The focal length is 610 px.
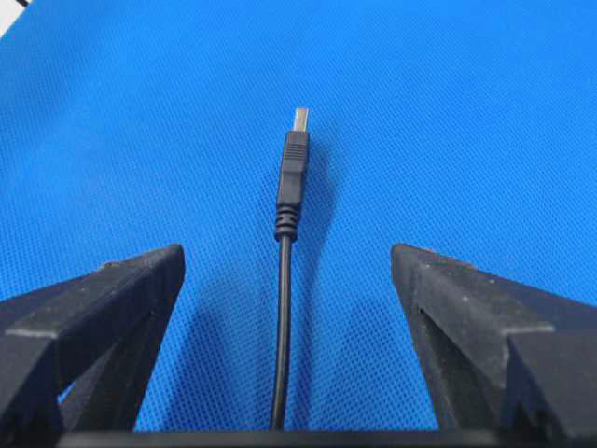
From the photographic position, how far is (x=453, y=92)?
214 mm

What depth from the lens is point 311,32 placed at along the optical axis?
227mm

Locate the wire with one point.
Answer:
(283, 308)

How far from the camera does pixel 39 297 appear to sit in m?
0.101

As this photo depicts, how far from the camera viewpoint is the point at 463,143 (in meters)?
0.202

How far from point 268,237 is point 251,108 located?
0.169 feet

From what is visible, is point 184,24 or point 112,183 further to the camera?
point 184,24

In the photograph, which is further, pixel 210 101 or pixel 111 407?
pixel 210 101

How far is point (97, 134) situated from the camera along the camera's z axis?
0.201 metres

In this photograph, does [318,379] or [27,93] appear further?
[27,93]

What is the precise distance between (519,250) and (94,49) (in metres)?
0.161

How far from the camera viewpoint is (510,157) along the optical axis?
0.200 meters

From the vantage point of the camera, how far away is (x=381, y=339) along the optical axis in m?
0.166

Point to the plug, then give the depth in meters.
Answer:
(294, 163), 0.176 meters

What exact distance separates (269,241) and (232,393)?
46mm

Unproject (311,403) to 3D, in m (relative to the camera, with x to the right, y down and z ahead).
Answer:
(0.004, 0.044, 0.156)

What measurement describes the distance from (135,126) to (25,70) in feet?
0.156

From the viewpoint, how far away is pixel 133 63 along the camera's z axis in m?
0.217

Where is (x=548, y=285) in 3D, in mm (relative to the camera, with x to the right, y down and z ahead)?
(73, 15, 175)
